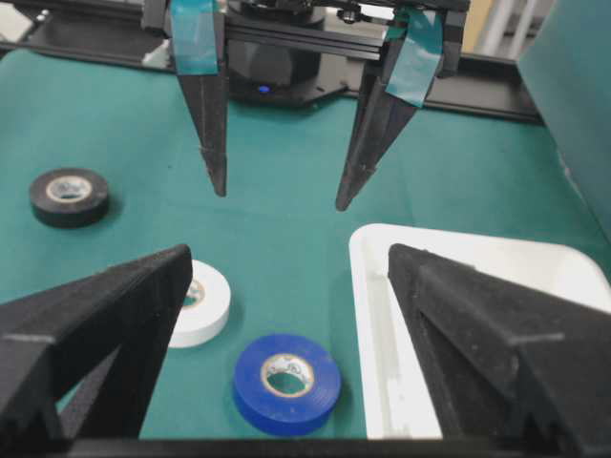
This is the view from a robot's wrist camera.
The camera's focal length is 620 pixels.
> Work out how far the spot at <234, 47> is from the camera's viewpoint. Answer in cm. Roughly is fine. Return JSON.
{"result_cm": 72}
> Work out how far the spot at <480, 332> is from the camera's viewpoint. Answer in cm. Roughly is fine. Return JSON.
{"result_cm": 11}
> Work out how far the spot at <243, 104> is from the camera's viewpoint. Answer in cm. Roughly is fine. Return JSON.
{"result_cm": 72}
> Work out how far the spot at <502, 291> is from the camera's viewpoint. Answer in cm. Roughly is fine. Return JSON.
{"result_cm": 11}
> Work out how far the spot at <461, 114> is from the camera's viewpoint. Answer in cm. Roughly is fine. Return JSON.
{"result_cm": 79}
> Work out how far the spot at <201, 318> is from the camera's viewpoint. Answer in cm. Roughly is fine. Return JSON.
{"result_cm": 45}
